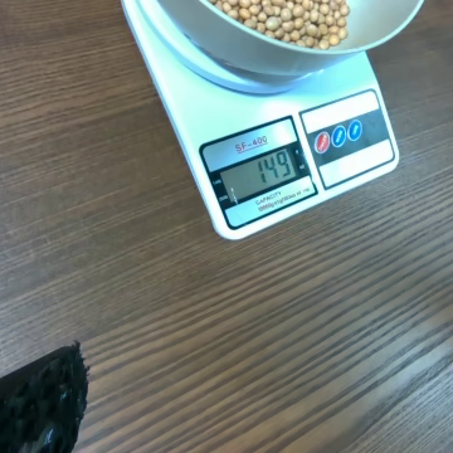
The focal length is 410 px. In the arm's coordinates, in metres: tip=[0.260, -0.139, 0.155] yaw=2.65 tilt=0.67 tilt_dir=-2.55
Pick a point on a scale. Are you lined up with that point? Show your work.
Scale: pixel (285, 151)
Going straight down, the gripper lands at: (187, 314)
Offset right in the picture ≈ 0.055 m
Offset up in the picture ≈ 0.104 m
Picture right, in the arm's axes = (cos(yaw), sin(yaw)) = (cos(2.65), sin(2.65)) = (-0.882, 0.472)
Picture up, in the arm's axes = (-sin(yaw), cos(yaw)) = (-0.472, -0.882)
Move = offset right · picture right + offset up · picture up = 0.055 · (-0.882, 0.472) + 0.104 · (-0.472, -0.882) = (-0.098, -0.066) m
Goal = tip + move = (0.260, -0.139) + (-0.098, -0.066) = (0.162, -0.205) m
Distance to move = √((-0.098)² + (-0.066)²) = 0.118 m
Lined up (within 0.02 m)? 0.118 ≥ 0.02, so no
